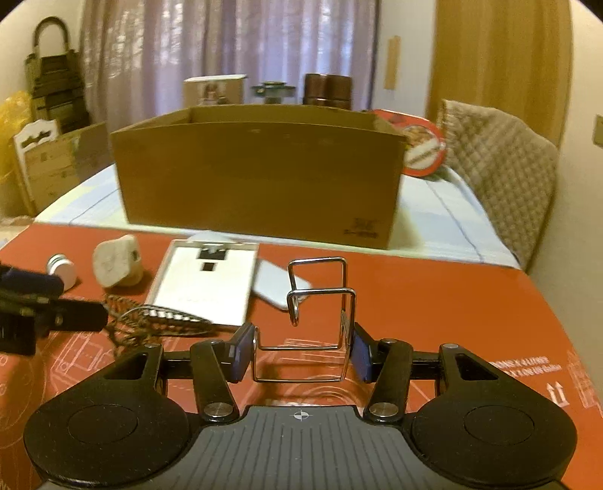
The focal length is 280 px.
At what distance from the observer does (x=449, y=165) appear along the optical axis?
582 mm

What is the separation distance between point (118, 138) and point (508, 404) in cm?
38.0

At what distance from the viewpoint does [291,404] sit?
157 millimetres

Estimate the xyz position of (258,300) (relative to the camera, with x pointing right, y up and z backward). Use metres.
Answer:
(-0.035, -0.033, -0.233)

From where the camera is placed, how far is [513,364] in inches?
6.89

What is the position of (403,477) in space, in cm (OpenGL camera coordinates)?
(1.8, -3.8, -3.6)

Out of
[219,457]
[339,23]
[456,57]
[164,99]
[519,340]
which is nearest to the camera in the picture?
[219,457]

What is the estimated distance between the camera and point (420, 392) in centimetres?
16.4

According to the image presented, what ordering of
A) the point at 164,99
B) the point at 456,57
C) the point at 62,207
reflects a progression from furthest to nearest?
the point at 164,99
the point at 456,57
the point at 62,207

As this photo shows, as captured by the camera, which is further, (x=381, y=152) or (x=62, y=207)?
(x=62, y=207)

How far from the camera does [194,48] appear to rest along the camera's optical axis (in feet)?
3.685

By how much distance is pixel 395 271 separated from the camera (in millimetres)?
277

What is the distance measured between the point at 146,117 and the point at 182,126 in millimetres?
1548

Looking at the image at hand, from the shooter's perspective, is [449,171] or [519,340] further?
[449,171]

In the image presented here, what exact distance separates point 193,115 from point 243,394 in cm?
45.7

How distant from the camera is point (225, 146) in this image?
10.01 inches

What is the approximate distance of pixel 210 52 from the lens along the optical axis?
3.591ft

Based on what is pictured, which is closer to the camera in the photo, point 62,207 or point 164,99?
point 62,207

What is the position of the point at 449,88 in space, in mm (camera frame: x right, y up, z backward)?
(366, 426, -529)

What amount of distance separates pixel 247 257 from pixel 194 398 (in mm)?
137

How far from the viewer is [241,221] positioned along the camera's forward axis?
30.6 centimetres

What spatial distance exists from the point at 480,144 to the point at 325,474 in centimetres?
74.4

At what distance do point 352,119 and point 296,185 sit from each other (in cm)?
22.0
